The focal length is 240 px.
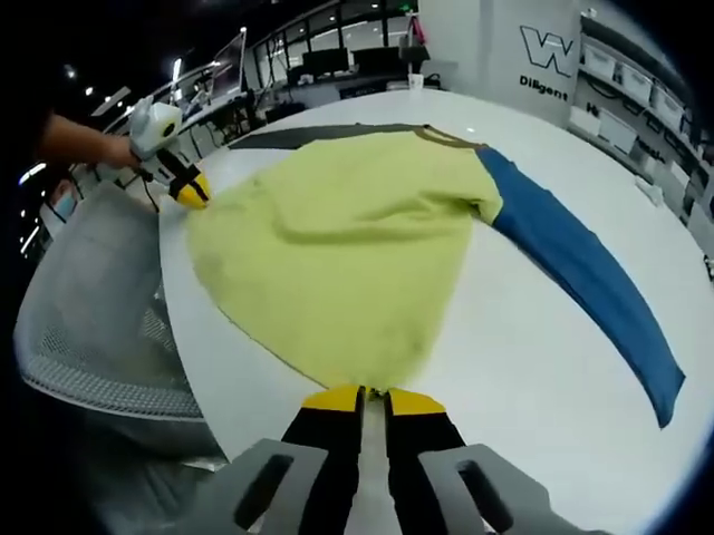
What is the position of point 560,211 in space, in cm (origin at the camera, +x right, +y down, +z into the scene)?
(22.9, -8.1, 20.6)

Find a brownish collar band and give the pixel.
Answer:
(446, 136)

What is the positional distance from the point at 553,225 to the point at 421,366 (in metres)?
0.206

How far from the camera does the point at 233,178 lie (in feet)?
1.044

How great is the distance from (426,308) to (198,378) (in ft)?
0.566

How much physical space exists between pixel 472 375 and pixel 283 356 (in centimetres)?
11.5

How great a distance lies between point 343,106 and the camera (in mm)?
580

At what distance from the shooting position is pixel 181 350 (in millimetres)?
142

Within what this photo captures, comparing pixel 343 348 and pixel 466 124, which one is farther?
pixel 466 124

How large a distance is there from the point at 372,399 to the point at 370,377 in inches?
0.51

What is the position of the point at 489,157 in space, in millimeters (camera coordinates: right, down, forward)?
(174, -177, 280)

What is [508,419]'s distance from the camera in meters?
0.100

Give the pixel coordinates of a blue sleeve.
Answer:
(580, 279)

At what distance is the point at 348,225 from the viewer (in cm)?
20.4

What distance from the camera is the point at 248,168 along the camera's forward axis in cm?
33.4

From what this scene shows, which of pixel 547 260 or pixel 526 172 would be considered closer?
pixel 547 260

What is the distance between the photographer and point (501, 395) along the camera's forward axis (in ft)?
0.362

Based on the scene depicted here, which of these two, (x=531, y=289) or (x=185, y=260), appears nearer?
(x=531, y=289)

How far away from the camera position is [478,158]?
0.915ft
